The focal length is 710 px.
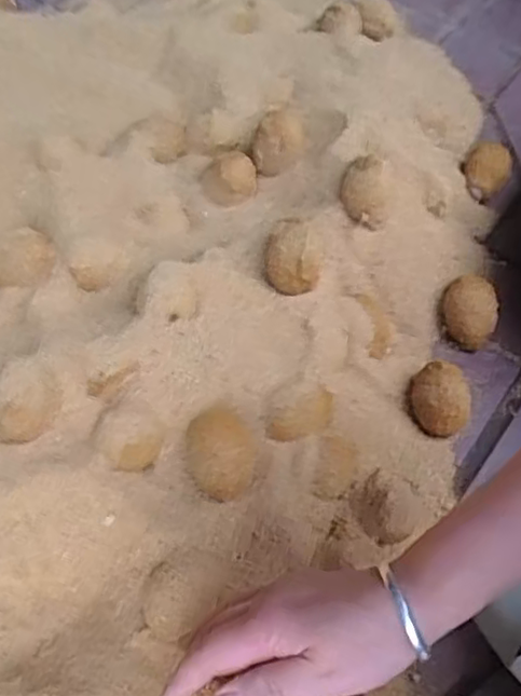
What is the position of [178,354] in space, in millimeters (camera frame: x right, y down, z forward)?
(-63, 6, 546)

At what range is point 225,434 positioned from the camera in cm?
51.6

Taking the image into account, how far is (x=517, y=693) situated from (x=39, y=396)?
1.343ft

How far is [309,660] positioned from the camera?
0.32m

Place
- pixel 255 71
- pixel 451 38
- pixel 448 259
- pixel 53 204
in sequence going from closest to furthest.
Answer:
pixel 53 204 < pixel 448 259 < pixel 255 71 < pixel 451 38

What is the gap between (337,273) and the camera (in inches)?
25.69

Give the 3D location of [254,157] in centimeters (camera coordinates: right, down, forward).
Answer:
(-0.6, -17.8, 69.7)

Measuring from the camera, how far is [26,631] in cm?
46.1

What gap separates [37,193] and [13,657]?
1.272 feet

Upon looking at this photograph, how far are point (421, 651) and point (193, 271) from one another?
355 millimetres

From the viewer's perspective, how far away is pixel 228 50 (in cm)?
78.1

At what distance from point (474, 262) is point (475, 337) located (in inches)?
3.91

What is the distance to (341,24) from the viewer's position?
83.1 centimetres

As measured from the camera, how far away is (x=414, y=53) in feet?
2.97

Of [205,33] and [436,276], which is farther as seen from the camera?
[205,33]

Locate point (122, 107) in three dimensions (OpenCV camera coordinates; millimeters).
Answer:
(-140, -241, 754)

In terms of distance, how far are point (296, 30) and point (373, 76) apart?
12.2 cm

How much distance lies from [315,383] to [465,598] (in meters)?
0.27

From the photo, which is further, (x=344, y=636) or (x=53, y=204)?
(x=53, y=204)

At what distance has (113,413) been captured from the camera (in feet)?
1.69

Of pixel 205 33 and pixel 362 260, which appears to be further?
pixel 205 33

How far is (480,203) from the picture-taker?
2.522 ft

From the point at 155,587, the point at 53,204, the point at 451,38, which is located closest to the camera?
the point at 155,587
